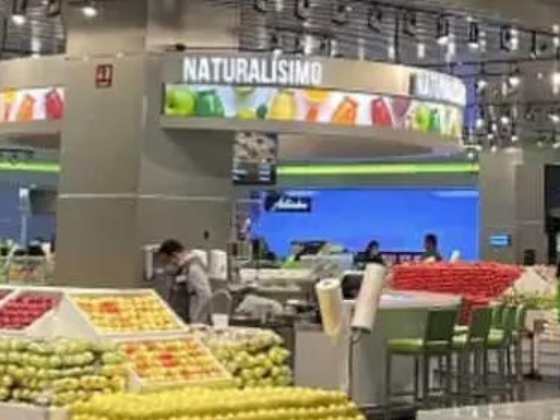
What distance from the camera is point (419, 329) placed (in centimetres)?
1356

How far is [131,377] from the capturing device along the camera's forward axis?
281 inches

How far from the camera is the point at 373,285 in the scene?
12.0m

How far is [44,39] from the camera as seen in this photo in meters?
17.1

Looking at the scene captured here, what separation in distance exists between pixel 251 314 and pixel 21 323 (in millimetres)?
5466

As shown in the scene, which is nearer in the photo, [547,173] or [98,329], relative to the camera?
[98,329]

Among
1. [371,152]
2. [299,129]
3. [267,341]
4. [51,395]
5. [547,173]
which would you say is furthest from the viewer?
[547,173]

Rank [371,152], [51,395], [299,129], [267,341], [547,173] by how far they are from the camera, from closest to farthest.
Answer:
[51,395] < [267,341] < [299,129] < [371,152] < [547,173]

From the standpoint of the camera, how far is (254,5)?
1338cm

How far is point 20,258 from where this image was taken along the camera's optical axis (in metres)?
16.9

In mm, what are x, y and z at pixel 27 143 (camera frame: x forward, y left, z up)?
(15463, 2992, 793)

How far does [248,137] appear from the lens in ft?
45.5

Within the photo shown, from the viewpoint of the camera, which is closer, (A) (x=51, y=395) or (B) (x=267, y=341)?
(A) (x=51, y=395)

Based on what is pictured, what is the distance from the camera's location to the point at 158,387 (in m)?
7.18

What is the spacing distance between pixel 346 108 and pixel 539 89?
23.1ft

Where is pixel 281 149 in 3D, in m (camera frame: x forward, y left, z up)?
(15.69, -0.01, 0.72)

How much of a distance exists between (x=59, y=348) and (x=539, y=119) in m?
15.9

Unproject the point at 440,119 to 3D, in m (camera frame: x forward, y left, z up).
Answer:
(13.99, -1.67, 0.94)

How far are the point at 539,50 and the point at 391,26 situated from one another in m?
2.01

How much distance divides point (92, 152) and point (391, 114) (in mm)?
2968

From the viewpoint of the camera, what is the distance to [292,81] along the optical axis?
491 inches

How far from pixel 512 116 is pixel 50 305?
1524cm

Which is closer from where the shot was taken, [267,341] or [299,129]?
[267,341]
